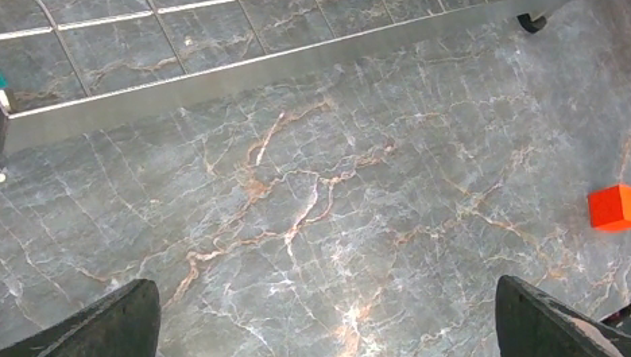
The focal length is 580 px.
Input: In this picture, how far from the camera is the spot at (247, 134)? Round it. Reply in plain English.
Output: 28cm.
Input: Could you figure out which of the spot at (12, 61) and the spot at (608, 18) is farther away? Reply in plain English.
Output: The spot at (608, 18) sits farther back.
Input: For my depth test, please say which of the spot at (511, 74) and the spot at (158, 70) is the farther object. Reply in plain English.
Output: My answer is the spot at (511, 74).
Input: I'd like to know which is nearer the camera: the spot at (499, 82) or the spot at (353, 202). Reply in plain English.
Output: The spot at (353, 202) is closest.
